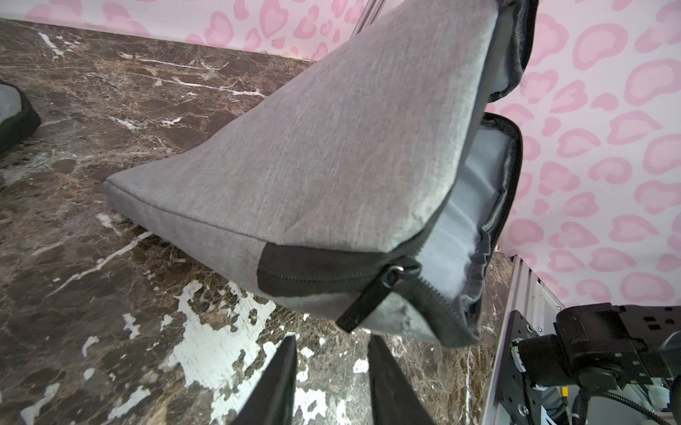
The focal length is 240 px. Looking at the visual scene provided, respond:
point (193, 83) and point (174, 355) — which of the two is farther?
point (193, 83)

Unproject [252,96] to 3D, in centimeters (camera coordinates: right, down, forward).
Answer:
(-14.4, -19.5, 42.9)

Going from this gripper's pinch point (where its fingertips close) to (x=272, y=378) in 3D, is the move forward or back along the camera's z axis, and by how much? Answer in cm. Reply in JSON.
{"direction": "back", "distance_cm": 2.5}

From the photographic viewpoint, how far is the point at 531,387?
372 mm

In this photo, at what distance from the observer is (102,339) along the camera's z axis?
0.599ft

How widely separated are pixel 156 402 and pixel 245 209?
0.164 meters

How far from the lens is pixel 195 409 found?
18.7 cm

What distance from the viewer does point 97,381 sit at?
171 mm

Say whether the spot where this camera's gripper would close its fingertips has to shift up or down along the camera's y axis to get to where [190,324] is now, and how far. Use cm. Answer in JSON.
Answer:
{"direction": "down", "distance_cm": 4.4}

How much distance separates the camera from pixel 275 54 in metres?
0.593

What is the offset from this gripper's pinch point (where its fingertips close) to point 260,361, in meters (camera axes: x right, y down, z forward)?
(-0.068, 0.082, 0.130)

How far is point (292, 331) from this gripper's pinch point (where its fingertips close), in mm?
177

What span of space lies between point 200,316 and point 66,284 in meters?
0.101

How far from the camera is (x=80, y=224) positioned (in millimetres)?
213

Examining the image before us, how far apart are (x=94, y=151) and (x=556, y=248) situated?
0.882 m

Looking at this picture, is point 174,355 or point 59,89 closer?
point 174,355

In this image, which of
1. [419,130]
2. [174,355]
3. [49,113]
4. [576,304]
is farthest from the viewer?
[576,304]

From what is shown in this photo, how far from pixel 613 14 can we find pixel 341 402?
75.3 cm

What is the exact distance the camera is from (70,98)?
0.880 ft

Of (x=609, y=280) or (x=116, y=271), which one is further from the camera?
(x=609, y=280)

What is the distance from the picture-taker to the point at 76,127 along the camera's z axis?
255 millimetres

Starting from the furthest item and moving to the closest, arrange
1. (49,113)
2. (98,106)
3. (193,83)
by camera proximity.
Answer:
1. (193,83)
2. (98,106)
3. (49,113)

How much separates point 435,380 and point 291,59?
0.657 meters

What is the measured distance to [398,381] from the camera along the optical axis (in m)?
0.068

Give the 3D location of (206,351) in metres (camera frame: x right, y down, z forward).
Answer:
(-0.111, 0.115, 0.210)

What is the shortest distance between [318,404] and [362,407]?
51 mm

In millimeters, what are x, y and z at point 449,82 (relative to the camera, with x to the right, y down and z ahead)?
(50, -52, 103)
